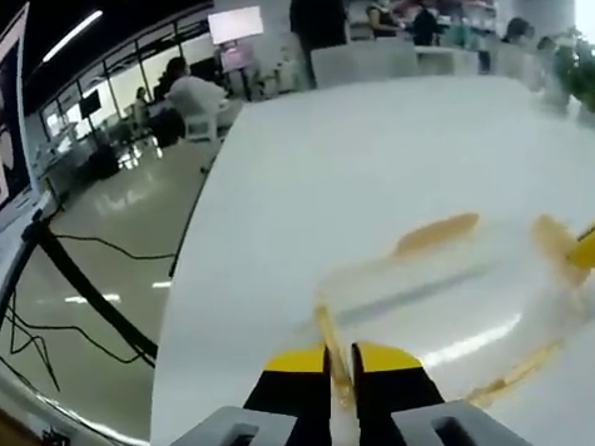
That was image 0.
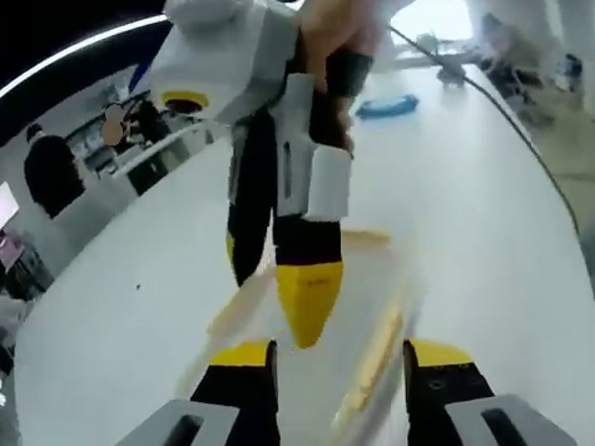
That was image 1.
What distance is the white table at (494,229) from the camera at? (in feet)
0.7 ft, roughly.
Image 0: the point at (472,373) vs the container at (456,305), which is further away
Probably the container at (456,305).
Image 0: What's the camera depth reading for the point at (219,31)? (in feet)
Somewhere near 6.7 ft.
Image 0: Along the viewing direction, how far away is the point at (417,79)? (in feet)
The point at (417,79) sits about 2.8 ft away.
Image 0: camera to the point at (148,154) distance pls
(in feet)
It's 12.9 ft away.
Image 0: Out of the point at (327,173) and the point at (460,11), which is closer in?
Going with the point at (327,173).
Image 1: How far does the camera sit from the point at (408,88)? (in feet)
I'd estimate 3.0 ft.
